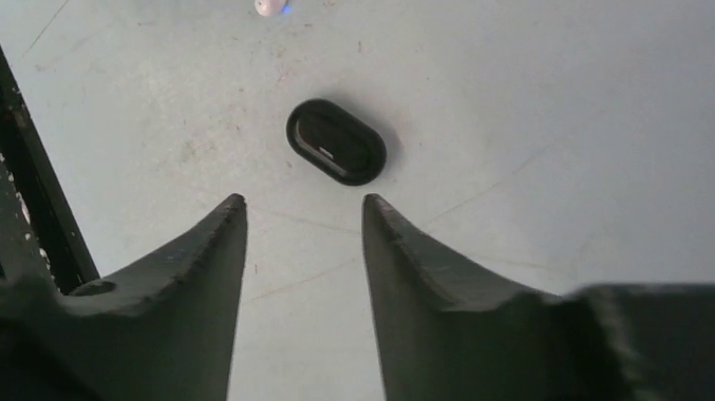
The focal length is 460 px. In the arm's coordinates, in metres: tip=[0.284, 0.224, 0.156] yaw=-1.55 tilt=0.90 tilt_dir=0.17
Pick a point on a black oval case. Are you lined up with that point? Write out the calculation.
Black oval case: pixel (333, 139)
Spot straight below the gripper: (346, 178)
Gap right in the image ~ -0.007 m
Gap up in the image ~ 0.024 m
Image right, in the arm's axes = (cos(yaw), sin(yaw)) = (cos(-1.55), sin(-1.55)) = (0.021, -1.000)
Image up, in the arm's axes = (-sin(yaw), cos(yaw)) = (1.000, 0.021)
Move = gap right * image right + gap up * image up = -0.007 * (0.021, -1.000) + 0.024 * (1.000, 0.021) = (0.024, 0.008) m
Goal = tip + move = (0.284, 0.224) + (0.024, 0.008) = (0.308, 0.232) m
Length of the move = sqrt(0.024**2 + 0.008**2) = 0.025 m
Lined up (within 0.02 m)? 0.025 >= 0.02, so no
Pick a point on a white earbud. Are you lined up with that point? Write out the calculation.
White earbud: pixel (268, 4)
Spot straight below the gripper: (346, 178)
Gap right in the image ~ -0.050 m
Gap up in the image ~ 0.112 m
Image right, in the arm's axes = (cos(yaw), sin(yaw)) = (cos(-1.55), sin(-1.55)) = (0.021, -1.000)
Image up, in the arm's axes = (-sin(yaw), cos(yaw)) = (1.000, 0.021)
Move = gap right * image right + gap up * image up = -0.050 * (0.021, -1.000) + 0.112 * (1.000, 0.021) = (0.111, 0.052) m
Goal = tip + move = (0.284, 0.224) + (0.111, 0.052) = (0.395, 0.276) m
Length of the move = sqrt(0.111**2 + 0.052**2) = 0.123 m
Lined up (within 0.02 m)? 0.123 >= 0.02, so no
